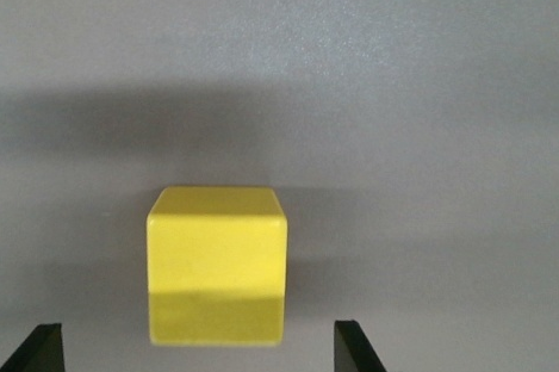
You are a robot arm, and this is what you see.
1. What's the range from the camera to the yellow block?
16.3 cm
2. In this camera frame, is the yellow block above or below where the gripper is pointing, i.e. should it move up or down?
up
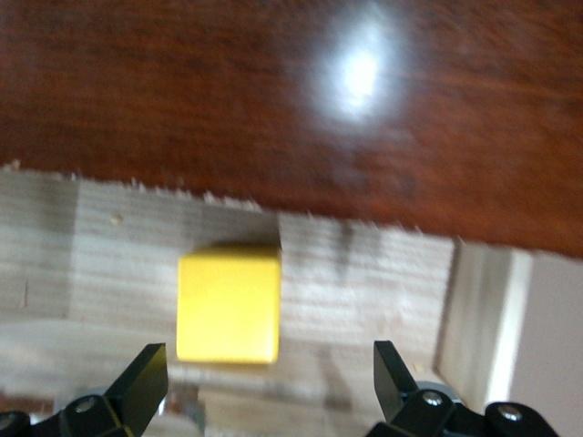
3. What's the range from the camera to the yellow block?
17.0 cm
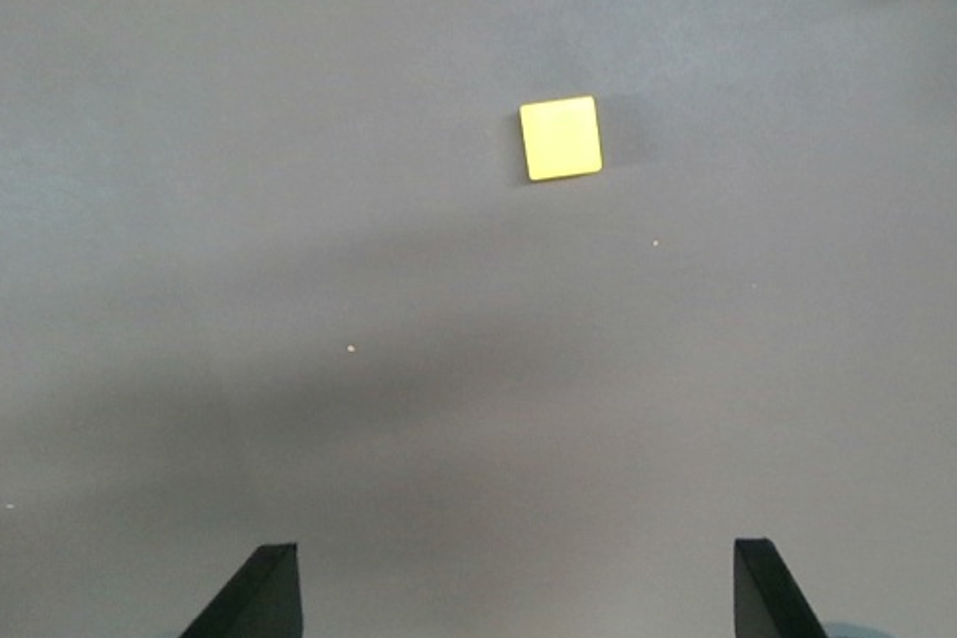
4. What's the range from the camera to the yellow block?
49.5 cm
